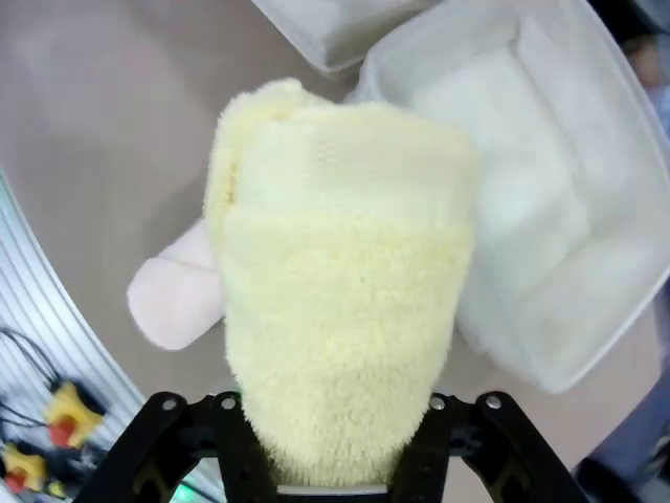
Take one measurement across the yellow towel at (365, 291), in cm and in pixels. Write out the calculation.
True size ≈ 5.9 cm
Edge pixels: (222, 273), (455, 303)
Size in pixels = √((455 − 222)² + (303 − 273)²) = 235 px
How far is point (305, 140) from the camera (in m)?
0.077
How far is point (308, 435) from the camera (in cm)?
9.0
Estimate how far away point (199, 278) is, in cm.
26.5
